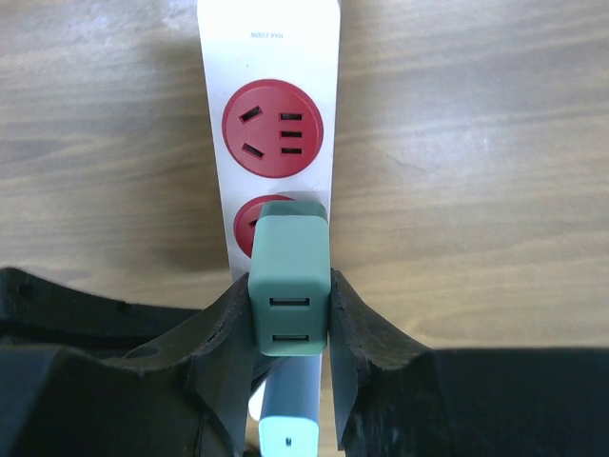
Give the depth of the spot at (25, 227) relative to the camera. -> The distance between the lens and the spot at (25, 227) is 8.3 inches.
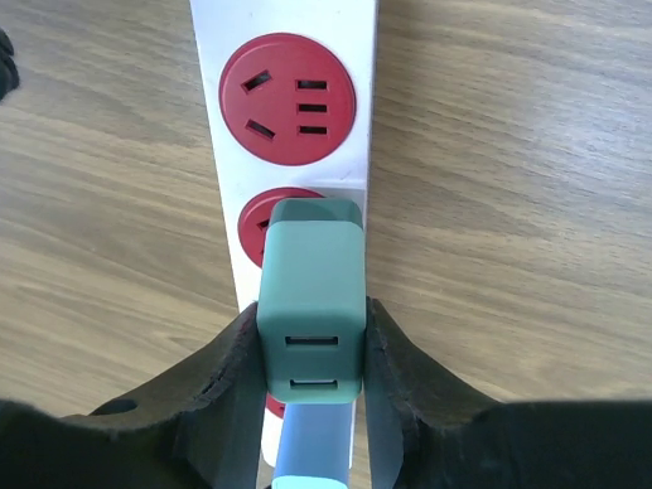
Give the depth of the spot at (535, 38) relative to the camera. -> The distance between the lens and the spot at (535, 38) is 5.3 inches.
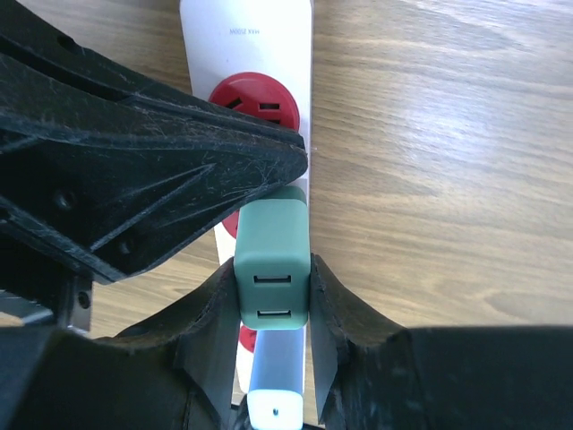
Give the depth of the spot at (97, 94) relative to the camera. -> The distance between the lens and the spot at (97, 94) is 3.8 inches.
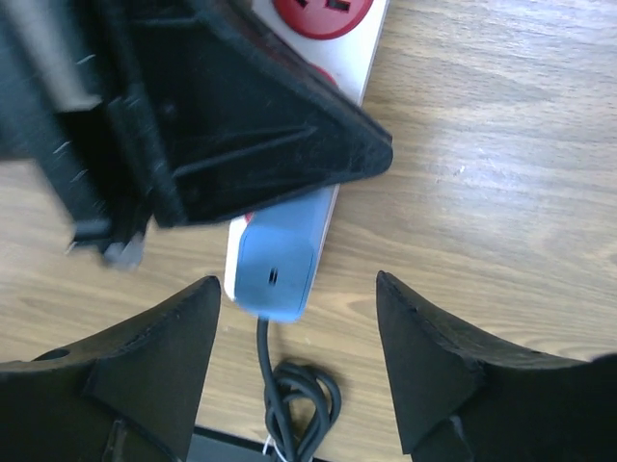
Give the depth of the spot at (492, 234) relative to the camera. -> The distance between the lens and the spot at (492, 234) is 7.6 inches.
